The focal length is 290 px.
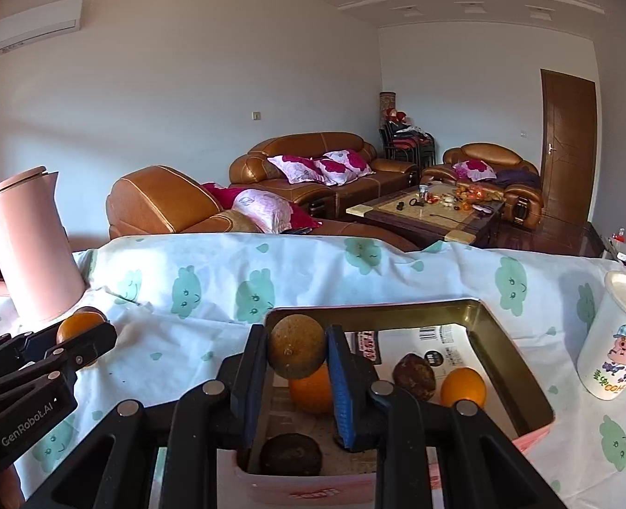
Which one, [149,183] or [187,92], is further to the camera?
[187,92]

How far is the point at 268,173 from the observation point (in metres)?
2.430

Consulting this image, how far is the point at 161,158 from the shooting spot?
81.84 inches

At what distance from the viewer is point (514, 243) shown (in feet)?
7.659

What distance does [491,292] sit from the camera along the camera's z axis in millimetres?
253

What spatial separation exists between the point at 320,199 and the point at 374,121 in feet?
8.888

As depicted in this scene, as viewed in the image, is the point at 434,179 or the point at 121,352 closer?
the point at 121,352

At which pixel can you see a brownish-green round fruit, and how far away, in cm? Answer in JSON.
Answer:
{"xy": [297, 346], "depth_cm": 10.7}

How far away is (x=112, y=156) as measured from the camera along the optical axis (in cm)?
175.5

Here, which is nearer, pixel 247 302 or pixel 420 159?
pixel 247 302

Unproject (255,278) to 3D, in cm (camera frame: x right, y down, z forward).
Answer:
(-6.3, 2.6, 30.7)

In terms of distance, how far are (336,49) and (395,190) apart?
214.6 centimetres

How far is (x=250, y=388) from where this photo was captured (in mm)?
76

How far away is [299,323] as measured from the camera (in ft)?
0.372

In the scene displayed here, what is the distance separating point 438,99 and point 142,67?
3895mm

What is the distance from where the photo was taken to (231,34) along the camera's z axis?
2.114m

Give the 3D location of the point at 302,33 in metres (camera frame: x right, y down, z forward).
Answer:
(-0.079, -2.673, 2.685)

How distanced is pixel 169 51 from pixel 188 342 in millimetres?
2634

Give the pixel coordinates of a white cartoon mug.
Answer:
[622, 335]
